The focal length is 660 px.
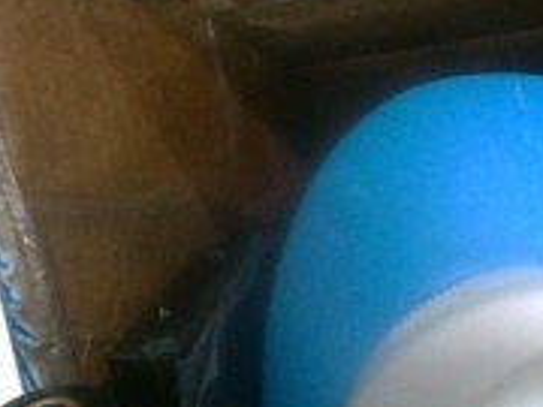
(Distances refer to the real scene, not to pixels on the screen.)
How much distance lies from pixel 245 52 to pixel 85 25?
0.224ft

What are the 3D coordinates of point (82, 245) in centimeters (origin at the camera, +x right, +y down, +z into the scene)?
(-2.1, 0.5, 8.2)

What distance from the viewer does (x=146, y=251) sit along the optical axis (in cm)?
8.3

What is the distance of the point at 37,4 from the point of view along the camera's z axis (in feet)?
0.267

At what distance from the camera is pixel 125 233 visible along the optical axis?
8.9cm

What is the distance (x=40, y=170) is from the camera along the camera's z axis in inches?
3.01

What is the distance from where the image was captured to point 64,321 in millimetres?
75

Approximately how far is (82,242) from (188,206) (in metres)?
0.019

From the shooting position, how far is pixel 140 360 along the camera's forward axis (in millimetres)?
68

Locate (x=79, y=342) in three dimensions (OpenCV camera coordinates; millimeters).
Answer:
(-18, 14, 67)

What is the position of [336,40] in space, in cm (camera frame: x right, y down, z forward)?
(1.8, -4.4, 18.1)

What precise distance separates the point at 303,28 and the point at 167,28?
5.2 cm

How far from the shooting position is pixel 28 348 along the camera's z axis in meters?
0.073

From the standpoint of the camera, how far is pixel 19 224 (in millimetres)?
73

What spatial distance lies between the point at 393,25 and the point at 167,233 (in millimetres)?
111

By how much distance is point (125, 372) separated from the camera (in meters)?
0.069
